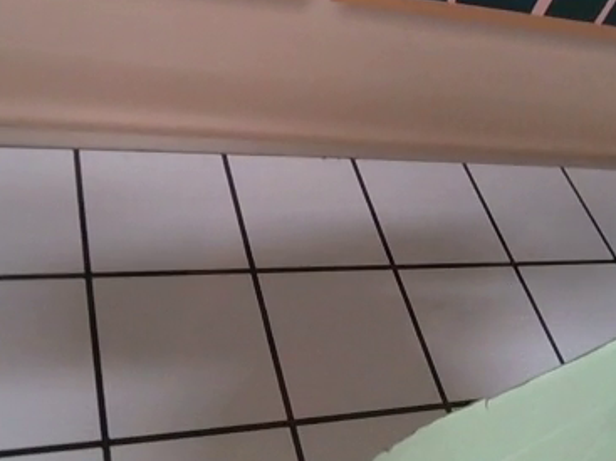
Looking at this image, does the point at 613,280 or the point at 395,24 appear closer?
the point at 395,24

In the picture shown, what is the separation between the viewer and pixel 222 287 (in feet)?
1.296

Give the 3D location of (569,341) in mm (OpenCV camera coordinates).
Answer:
(179, 76, 464)

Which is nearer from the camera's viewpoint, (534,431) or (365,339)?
(534,431)

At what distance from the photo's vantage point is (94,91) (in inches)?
17.21

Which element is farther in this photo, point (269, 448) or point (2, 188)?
point (2, 188)

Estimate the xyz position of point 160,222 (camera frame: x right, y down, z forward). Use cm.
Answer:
(-9.2, -0.5, 41.0)

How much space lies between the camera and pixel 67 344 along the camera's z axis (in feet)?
1.113

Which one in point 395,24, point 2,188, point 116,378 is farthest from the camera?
point 395,24

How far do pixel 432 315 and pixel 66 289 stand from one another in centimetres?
22.9

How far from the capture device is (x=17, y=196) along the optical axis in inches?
15.20

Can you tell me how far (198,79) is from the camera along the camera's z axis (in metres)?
0.453

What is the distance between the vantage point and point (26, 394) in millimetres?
315

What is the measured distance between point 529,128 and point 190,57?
0.301 meters

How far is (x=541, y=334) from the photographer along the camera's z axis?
458 mm

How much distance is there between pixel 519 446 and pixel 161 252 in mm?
240

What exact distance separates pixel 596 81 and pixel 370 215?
0.766 ft

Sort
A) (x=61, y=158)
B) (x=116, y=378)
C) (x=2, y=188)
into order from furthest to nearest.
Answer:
(x=61, y=158) > (x=2, y=188) > (x=116, y=378)

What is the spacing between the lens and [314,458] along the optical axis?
0.346 meters

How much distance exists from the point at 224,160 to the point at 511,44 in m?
0.226

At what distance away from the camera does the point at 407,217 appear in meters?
0.486

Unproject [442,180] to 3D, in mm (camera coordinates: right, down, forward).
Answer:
(102, -38, 525)

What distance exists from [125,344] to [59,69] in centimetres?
18.6
